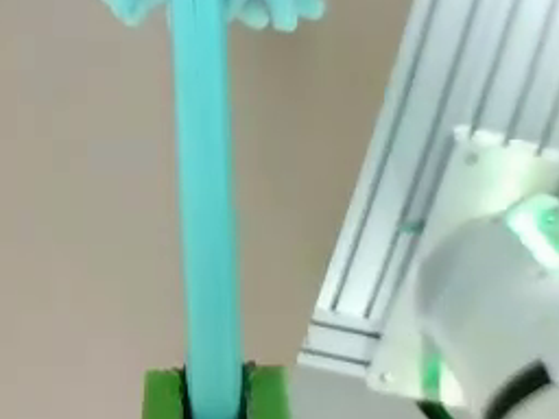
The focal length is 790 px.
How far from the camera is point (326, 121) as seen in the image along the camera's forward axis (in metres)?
0.443

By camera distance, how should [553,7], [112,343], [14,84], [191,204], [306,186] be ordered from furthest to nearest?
[553,7]
[112,343]
[306,186]
[14,84]
[191,204]

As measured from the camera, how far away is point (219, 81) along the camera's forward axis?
133 millimetres

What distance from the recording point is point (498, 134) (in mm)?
594

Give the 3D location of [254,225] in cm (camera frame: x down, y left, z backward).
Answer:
(1.0, 1.4, -46.8)

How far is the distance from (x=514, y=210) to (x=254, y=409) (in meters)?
0.509

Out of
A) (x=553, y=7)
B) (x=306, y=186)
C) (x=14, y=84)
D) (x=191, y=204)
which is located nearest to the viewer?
(x=191, y=204)

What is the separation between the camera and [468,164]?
59.6 cm

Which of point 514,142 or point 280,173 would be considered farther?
point 514,142

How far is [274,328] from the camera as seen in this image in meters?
0.499

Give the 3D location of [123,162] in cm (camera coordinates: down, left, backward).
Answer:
(-2.7, 8.9, -44.9)

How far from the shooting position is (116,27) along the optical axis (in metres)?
0.416

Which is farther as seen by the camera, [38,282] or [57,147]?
[38,282]

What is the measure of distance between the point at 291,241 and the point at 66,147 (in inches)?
5.64

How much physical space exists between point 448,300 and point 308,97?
0.231 metres

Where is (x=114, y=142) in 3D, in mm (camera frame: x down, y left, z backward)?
(-38, 93, -444)

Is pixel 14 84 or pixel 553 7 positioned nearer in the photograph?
pixel 14 84

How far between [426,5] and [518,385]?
27.1 cm

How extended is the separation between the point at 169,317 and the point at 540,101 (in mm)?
321

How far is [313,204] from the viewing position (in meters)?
0.464

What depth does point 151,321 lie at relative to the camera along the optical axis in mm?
495

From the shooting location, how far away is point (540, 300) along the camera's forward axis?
52.2cm
